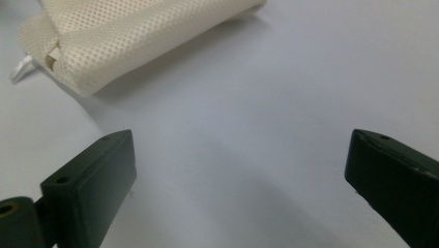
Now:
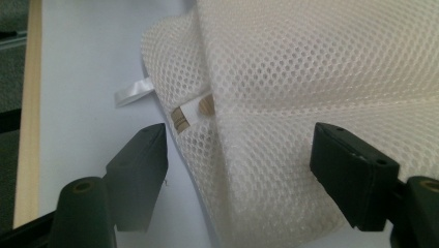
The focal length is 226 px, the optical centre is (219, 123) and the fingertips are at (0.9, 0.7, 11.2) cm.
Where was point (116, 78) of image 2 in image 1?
[8, 69]
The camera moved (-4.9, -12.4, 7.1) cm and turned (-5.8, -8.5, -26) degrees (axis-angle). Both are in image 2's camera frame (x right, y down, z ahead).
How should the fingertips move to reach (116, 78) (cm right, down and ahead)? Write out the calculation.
Match in image 1: (8, 69)
Lens distortion: small
Without the rotation = (8, 69) rotated by (5.8, 8.5, 26) degrees = (100, -24)
Parallax in y = -24 - 78 = -102 px
Pixels from centre = -24 - 123 = -147 px
Depth = (focal length × move down - pixels from centre × move ahead) / parallax = (226 × (-12.4) - (-147) × 7.1) / (-102) = (-2802.4 - (-1043.7)) / (-102) = -1758.7 / (-102) = 17.2 cm
Right of the camera = (x - centre x) × depth / focal length = (116 - 219) × 17.2 / 226 = -7.8 cm
Down from the camera = (y - centre y) × depth / focal length = (78 - 123) × 17.2 / 226 = -3.4 cm
From the fingertips = (right, down, depth) - fingertips = (-7.8, -3.4, 17.2) - (0.9, 0.7, 11.2) = (-8.7, -4.1, 6.0) cm
Would closing now pinch that exact spot? no
